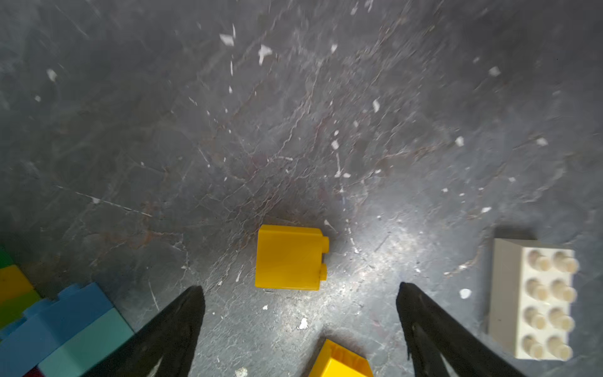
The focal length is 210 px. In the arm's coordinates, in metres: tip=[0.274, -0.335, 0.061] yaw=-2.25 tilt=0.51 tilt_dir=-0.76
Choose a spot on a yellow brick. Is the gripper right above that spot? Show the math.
Yellow brick: at (290, 258)
Where the gripper would land: (299, 276)
Error right in the picture ≈ -0.005 m
Error up in the picture ≈ 0.010 m
Picture right, in the arm's axes = (cos(yaw), sin(yaw)) = (cos(-2.25), sin(-2.25)) = (-0.628, -0.778)
Picture up, in the arm's axes = (-sin(yaw), cos(yaw)) = (0.778, -0.628)
Move = error right × picture right + error up × picture up = -0.005 × (-0.628, -0.778) + 0.010 × (0.778, -0.628) = (0.011, -0.002) m
New position = tip + move = (0.274, -0.335) + (0.011, -0.002) = (0.285, -0.337) m
Length of the move = √(0.011² + (-0.002)²) = 0.011 m
Lined up (within 0.02 m)? 0.011 < 0.02, so yes
